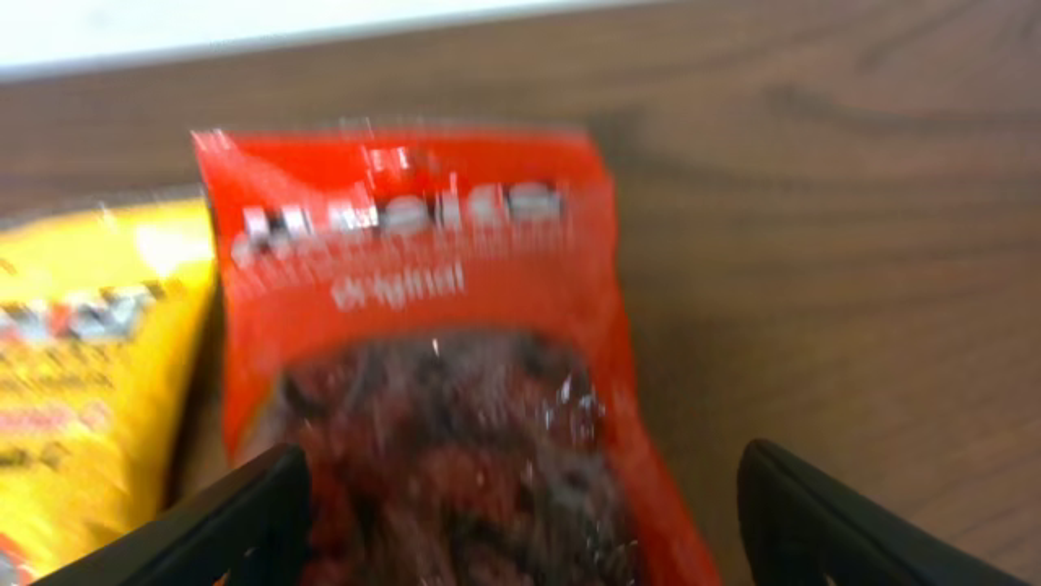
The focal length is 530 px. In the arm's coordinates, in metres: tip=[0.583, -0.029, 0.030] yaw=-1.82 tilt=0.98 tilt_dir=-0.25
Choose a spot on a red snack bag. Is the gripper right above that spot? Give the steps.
Red snack bag: pixel (439, 358)
Spot straight below the gripper: (514, 492)
Error right in the image ≈ -0.016 m
Error up in the image ≈ 0.027 m
Image right, in the arm's axes = (cos(yaw), sin(yaw)) = (cos(-1.82), sin(-1.82)) = (-0.247, -0.969)
Image up, in the arm's axes = (-sin(yaw), cos(yaw)) = (0.969, -0.247)
Move = error right * image right + error up * image up = -0.016 * (-0.247, -0.969) + 0.027 * (0.969, -0.247) = (0.030, 0.009) m
Goal = tip + move = (0.583, -0.029) + (0.030, 0.009) = (0.613, -0.020) m
Length of the move = sqrt(0.030^2 + 0.009^2) = 0.031 m
Lined up (within 0.02 m)? 0.031 >= 0.02, so no
